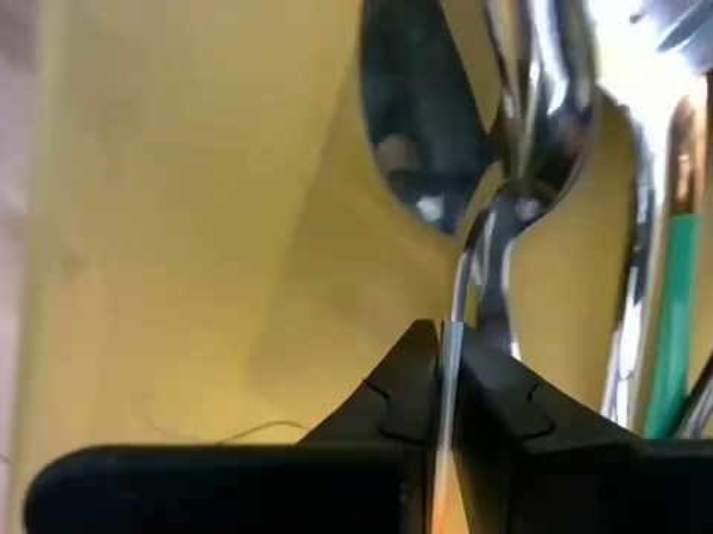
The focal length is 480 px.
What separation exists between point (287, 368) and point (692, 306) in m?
0.100

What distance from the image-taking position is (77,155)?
123mm

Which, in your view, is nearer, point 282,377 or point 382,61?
point 382,61

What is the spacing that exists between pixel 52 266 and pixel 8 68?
49 mm

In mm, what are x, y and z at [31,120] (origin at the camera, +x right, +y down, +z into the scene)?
(-77, -35, 123)

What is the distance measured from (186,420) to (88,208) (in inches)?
2.57

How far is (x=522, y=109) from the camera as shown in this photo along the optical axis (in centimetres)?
9.3

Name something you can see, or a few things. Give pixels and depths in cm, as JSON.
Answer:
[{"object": "metal spoon", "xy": [427, 141], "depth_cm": 10.1}]

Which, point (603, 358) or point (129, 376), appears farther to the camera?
point (129, 376)

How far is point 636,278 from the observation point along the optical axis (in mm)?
100

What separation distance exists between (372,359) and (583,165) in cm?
6.9

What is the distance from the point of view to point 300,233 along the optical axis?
11.7cm

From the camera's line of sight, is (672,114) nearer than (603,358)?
Yes

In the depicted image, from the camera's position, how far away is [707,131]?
0.089 metres

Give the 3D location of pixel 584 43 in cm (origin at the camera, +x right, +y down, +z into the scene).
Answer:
(4.2, -4.1, 8.5)

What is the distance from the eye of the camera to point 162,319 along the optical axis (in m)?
0.136

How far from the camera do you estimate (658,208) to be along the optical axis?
3.66 inches

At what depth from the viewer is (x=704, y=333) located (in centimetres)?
10.2
